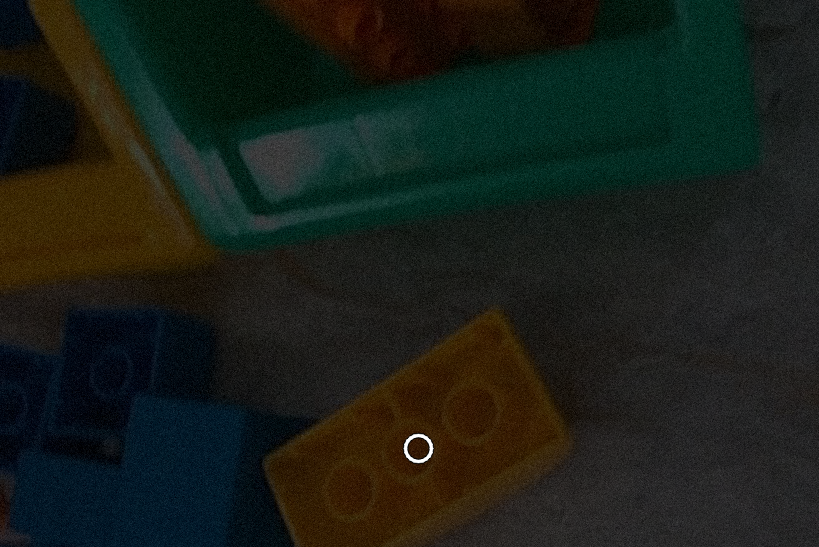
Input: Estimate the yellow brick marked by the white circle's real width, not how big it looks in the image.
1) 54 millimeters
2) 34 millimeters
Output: 2) 34 millimeters
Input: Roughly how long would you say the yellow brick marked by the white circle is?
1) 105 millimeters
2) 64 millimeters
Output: 2) 64 millimeters
